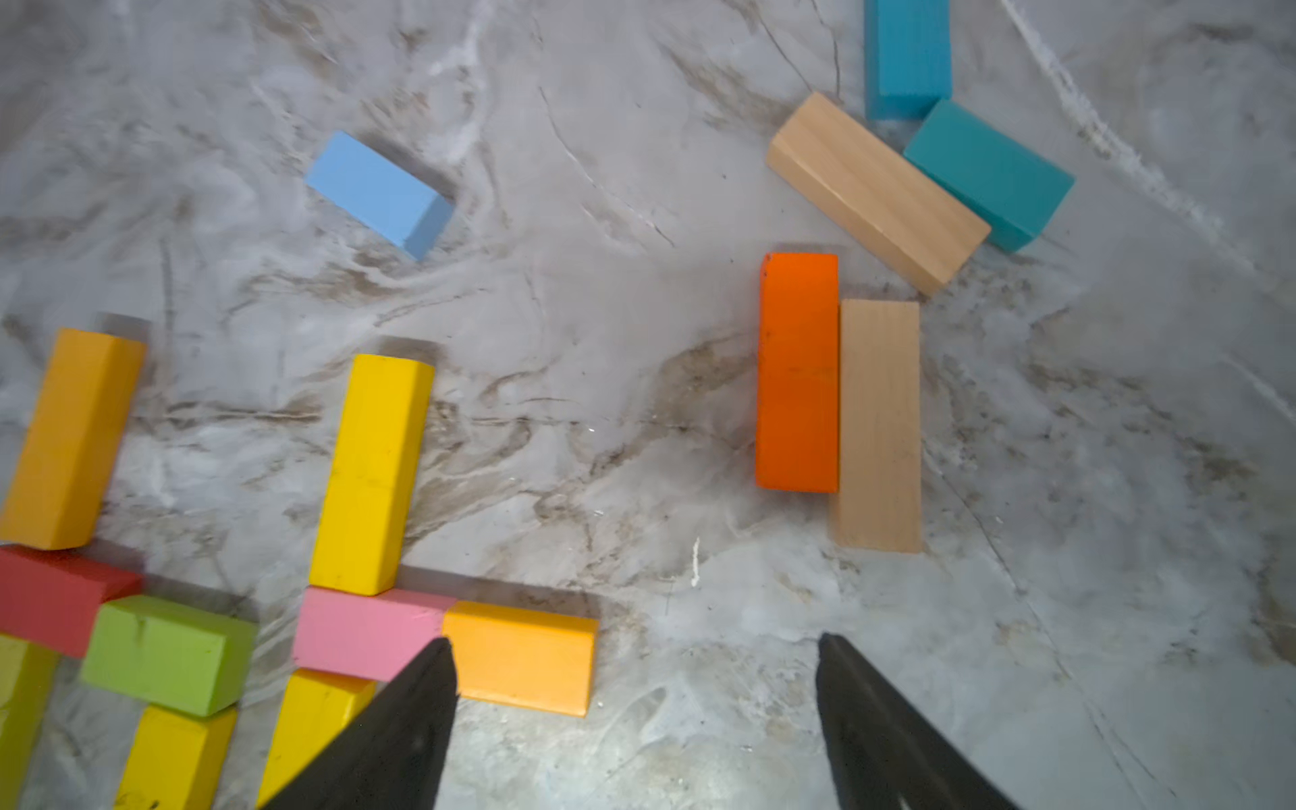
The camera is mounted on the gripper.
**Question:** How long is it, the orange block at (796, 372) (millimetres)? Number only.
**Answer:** 89

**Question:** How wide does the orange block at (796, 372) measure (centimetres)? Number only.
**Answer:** 3.1

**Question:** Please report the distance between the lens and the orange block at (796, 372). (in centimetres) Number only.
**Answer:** 17.9

